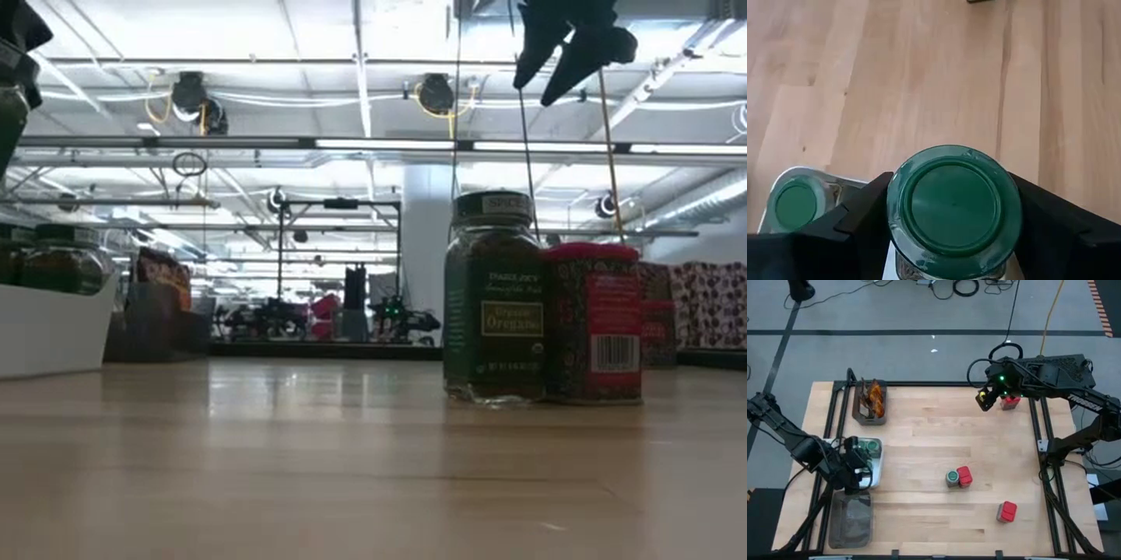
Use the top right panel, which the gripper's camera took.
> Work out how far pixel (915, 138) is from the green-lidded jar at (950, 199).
Straight line: 21.6 cm.
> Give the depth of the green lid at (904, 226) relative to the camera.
I'd say 7.7 cm.
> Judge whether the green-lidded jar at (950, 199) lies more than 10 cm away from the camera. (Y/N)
N
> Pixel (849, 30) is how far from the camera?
Somewhere near 33.8 cm.
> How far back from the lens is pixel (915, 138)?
It's 29.5 cm away.
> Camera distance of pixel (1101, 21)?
Approximately 33.0 cm.
